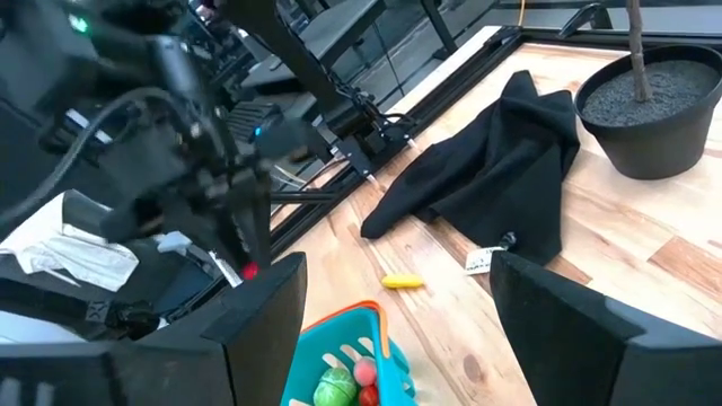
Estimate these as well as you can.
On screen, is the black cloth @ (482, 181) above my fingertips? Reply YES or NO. YES
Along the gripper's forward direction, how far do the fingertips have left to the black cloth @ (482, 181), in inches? Roughly 15.1 in
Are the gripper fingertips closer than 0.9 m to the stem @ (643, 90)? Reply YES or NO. YES
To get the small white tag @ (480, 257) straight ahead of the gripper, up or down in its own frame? Down
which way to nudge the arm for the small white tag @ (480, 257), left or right Right
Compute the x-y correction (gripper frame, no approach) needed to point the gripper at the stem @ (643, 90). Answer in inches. Right by 10.5 in; up by 1.3 in
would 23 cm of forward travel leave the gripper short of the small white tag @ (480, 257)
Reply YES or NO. YES
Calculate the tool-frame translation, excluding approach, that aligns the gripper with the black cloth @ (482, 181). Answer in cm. Right by 14.5 cm; down by 9.1 cm
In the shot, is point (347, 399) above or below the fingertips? Below
